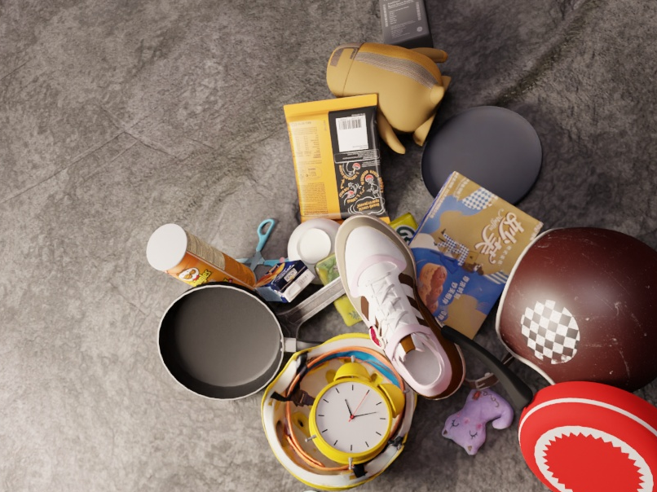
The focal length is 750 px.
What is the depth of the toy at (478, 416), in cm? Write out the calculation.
Edge pixels: (500, 395), (458, 445)
Physical size parallel to the image plane ≈ 9.5 cm
Size in the image = √((500 - 458)² + (445 - 395)²) = 65 px
Distance = focal length × physical size / size in the image = 750 × 9.5 / 65 = 109.6 cm
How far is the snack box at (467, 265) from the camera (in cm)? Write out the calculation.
Edge pixels: (508, 202), (436, 319)
Physical size parallel to the image plane ≈ 20.7 cm
Size in the image = √((508 - 436)² + (319 - 202)²) = 137 px
Distance = focal length × physical size / size in the image = 750 × 20.7 / 137 = 113.3 cm
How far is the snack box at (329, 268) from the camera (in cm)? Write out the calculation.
Edge pixels: (320, 278), (417, 222)
Physical size parallel to the image plane ≈ 17.9 cm
Size in the image = √((417 - 320)² + (278 - 222)²) = 112 px
Distance = focal length × physical size / size in the image = 750 × 17.9 / 112 = 119.9 cm
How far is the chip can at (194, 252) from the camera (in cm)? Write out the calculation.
Edge pixels: (154, 231), (251, 289)
Physical size parallel to the image plane ≈ 18.7 cm
Size in the image = √((251 - 154)² + (289 - 231)²) = 113 px
Distance = focal length × physical size / size in the image = 750 × 18.7 / 113 = 124.1 cm
